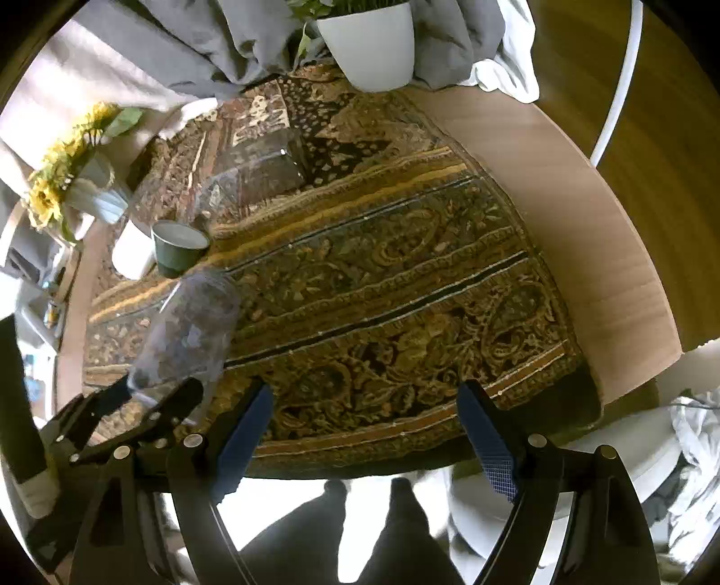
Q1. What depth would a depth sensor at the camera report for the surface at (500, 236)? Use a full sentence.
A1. The range from the camera to the surface at (500, 236) is 21.0 cm.

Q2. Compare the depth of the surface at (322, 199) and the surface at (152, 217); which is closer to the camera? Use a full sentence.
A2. Between the surface at (322, 199) and the surface at (152, 217), the one more in the foreground is the surface at (322, 199).

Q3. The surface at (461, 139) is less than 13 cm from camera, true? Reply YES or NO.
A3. NO

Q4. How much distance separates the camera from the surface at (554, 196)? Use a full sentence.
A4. The estimated depth of the surface at (554, 196) from the camera is 21.3 cm.

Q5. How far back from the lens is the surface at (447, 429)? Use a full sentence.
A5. Seen from the camera, the surface at (447, 429) lies at a depth of 17.0 cm.

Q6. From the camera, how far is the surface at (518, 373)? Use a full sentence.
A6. The camera is separated from the surface at (518, 373) by 17.1 cm.

